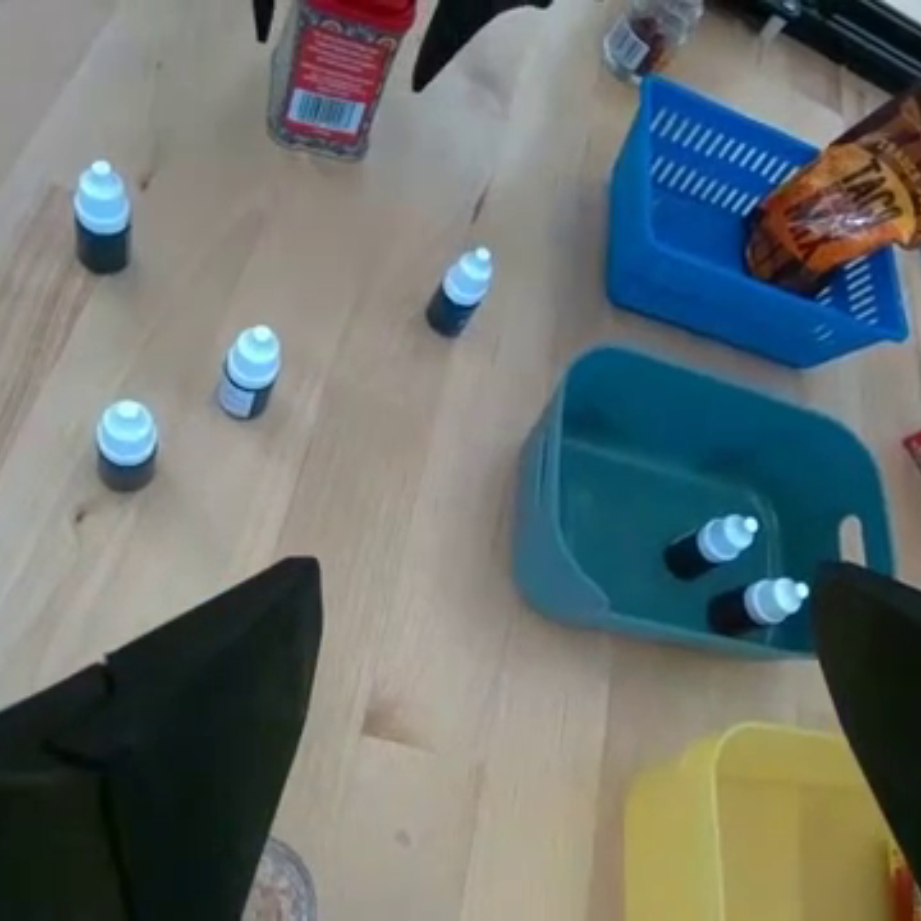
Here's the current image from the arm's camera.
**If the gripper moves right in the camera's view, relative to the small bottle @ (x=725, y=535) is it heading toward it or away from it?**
toward it

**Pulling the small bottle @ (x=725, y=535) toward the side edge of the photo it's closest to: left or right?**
right

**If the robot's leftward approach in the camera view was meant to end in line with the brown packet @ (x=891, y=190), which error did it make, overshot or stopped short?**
overshot

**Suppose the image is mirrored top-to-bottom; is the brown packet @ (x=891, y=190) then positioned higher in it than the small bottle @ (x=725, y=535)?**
no

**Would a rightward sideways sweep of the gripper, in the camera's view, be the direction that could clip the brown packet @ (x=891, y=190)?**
yes

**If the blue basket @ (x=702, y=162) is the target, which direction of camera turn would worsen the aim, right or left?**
left

